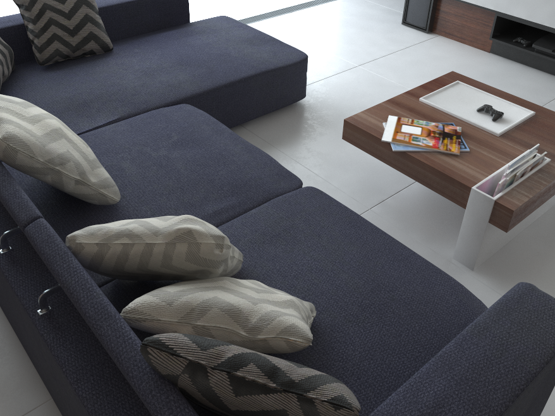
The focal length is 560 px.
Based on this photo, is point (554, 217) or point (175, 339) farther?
point (554, 217)

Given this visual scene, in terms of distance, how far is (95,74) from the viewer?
8.71 feet

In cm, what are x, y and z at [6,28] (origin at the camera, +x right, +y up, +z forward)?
(-134, 89, 270)

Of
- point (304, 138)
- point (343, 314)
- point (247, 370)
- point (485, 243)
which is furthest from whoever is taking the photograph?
point (304, 138)

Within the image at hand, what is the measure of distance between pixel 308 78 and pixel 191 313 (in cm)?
250

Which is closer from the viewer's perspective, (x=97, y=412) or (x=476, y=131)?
(x=97, y=412)

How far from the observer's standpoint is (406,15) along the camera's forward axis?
418cm

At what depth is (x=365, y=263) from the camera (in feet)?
5.66

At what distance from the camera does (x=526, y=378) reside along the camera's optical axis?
121 cm

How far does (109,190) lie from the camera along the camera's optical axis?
6.10 feet

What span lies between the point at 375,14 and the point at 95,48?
2463mm

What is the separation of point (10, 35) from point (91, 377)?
2127 millimetres

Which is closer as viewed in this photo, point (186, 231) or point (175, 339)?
point (175, 339)

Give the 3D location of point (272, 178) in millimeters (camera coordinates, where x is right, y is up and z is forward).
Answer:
(-18, 111, 2099)

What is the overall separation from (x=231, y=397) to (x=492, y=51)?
3.52 meters

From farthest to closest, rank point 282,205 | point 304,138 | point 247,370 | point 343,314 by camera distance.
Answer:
point 304,138, point 282,205, point 343,314, point 247,370

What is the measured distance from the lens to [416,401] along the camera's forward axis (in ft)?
3.80

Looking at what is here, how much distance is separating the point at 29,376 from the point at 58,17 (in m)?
1.77

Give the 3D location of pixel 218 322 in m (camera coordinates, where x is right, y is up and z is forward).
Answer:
(-0.12, -0.24, 1.20)

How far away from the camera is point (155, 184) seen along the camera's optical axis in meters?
2.01

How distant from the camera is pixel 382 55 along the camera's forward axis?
376cm

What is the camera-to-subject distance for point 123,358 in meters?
1.11

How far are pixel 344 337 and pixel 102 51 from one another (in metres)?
2.10
